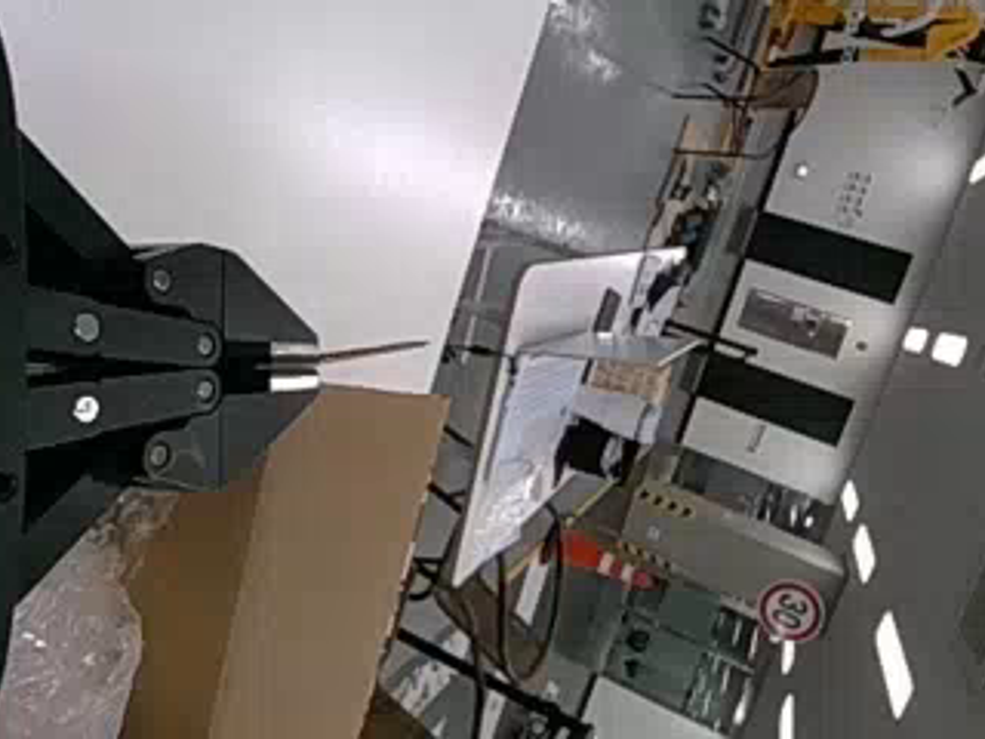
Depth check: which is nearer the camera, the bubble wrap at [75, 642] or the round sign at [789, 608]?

Pretty sure it's the bubble wrap.

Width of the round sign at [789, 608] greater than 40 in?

no

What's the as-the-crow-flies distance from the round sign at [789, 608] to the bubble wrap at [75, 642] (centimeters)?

Roughly 493.8 cm.

